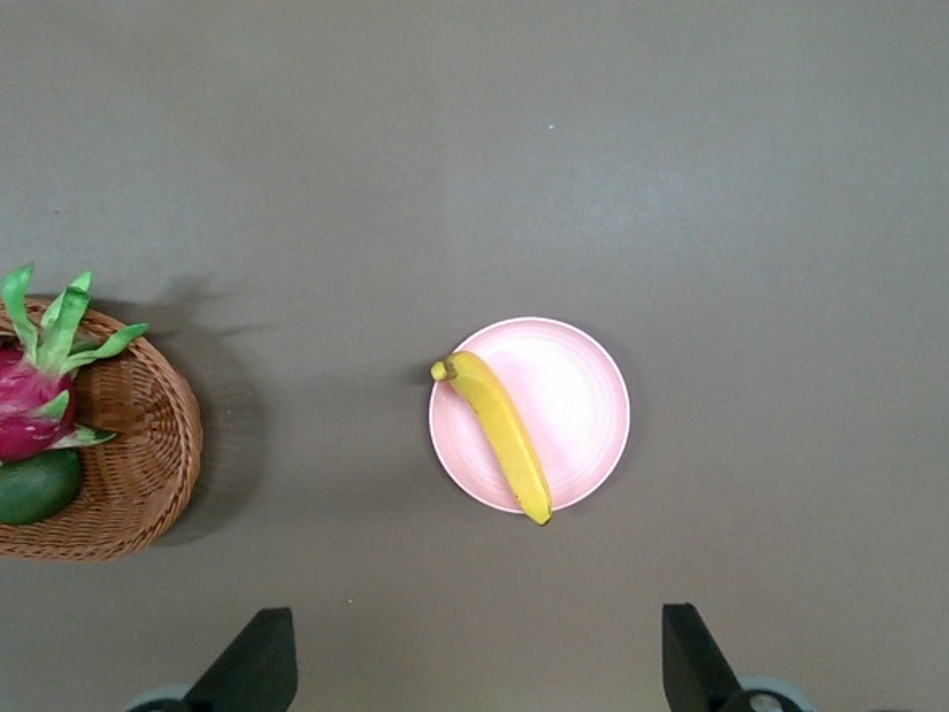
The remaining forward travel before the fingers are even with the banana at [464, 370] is 43.1 centimetres.
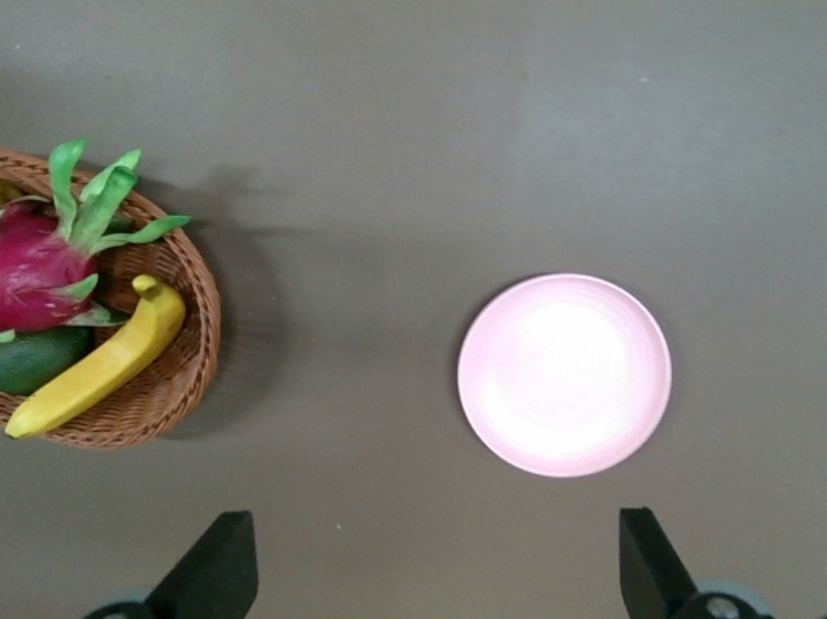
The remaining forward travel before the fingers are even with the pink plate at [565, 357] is 42.0 centimetres.
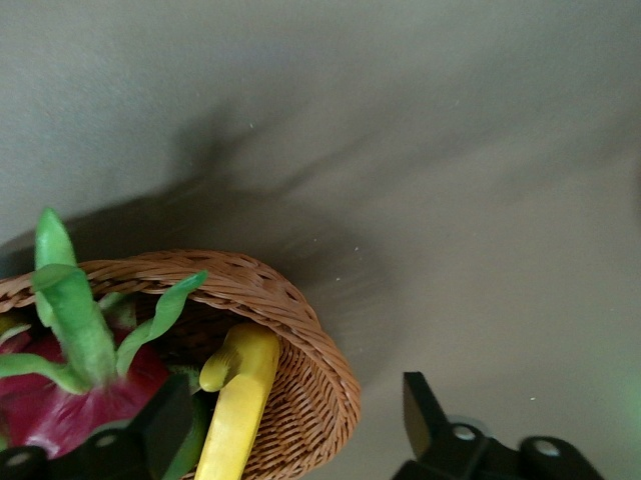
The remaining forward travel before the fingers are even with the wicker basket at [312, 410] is 12.6 centimetres.
